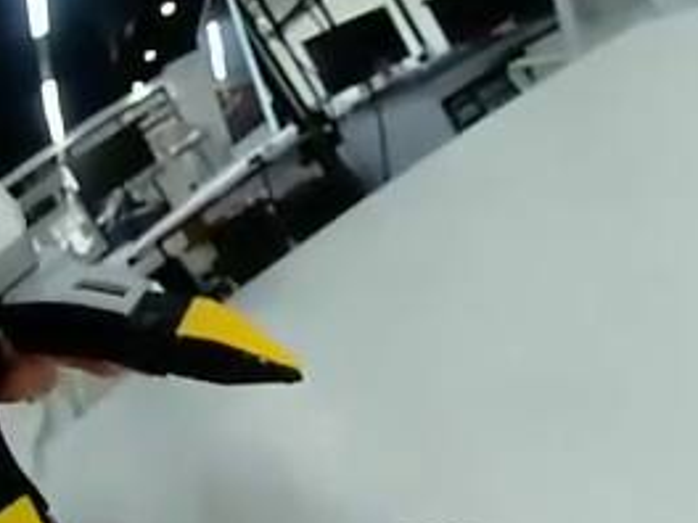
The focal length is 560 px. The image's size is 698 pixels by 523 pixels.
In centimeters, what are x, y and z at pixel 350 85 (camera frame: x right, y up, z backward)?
(0.0, 76.2, -235.2)

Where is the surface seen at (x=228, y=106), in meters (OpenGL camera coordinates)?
(-0.187, 0.238, -0.831)

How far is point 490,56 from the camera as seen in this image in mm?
1880

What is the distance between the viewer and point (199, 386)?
0.402 meters

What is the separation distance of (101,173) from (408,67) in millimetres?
1825

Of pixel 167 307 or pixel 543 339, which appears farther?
pixel 543 339

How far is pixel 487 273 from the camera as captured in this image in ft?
1.060

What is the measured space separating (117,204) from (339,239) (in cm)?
292.8

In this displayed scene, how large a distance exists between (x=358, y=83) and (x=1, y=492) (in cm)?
238.0

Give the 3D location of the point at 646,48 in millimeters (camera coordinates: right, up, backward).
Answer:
(414, 306, -671)

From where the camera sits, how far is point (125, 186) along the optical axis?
122.76 inches

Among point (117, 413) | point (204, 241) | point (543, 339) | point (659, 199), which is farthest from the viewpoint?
point (204, 241)

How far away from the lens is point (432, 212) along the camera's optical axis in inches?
19.28

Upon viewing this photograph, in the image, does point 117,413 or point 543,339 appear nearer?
point 543,339

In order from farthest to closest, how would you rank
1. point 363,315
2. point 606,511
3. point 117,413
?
point 117,413 > point 363,315 > point 606,511

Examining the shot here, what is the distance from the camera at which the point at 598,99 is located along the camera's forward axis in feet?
1.812

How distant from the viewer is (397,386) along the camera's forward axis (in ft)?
0.868

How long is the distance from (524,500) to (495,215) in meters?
0.271

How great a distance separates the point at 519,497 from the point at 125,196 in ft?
10.901

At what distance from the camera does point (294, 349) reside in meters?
0.374

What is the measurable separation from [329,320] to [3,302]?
22.8cm

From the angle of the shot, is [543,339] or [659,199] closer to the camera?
[543,339]

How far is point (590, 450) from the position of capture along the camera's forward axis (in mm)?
164
